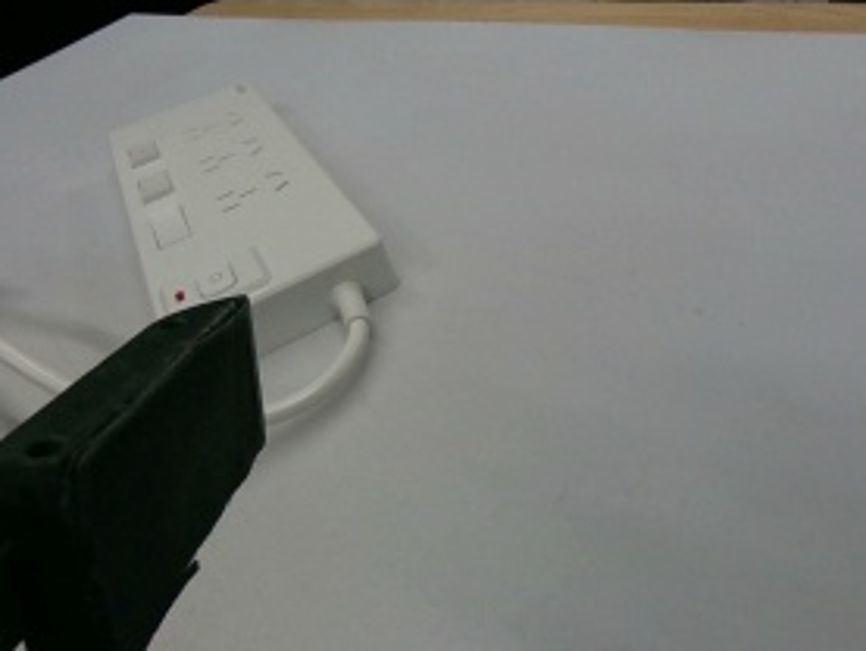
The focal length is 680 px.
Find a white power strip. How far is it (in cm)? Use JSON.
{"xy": [248, 226], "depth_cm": 27.9}
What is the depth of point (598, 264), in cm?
26.2
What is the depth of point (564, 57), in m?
0.41
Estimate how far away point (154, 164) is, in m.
0.34
